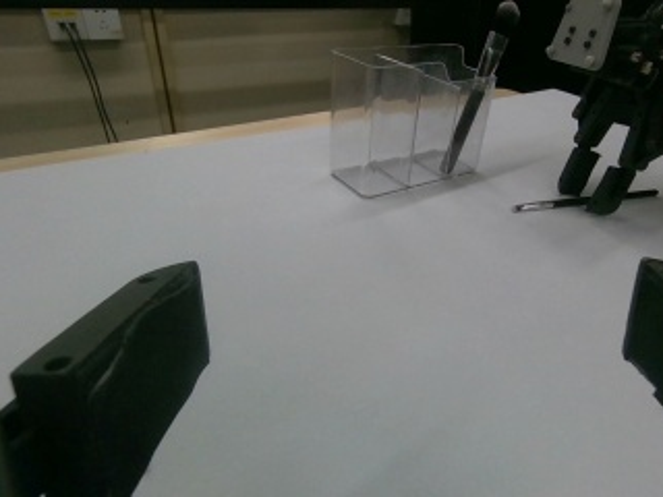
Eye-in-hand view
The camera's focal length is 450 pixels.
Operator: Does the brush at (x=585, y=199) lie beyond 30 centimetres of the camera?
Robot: Yep.
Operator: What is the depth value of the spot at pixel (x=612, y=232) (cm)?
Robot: It's about 31.9 centimetres away.
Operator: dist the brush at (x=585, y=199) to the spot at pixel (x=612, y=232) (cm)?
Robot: approx 4.4 centimetres
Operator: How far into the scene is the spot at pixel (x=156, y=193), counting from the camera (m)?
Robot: The camera is 0.353 metres from the spot at pixel (x=156, y=193).
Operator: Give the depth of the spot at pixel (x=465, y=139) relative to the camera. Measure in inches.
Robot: Estimated at 14.6 inches.
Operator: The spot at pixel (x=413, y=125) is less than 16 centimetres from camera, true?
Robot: Nope.
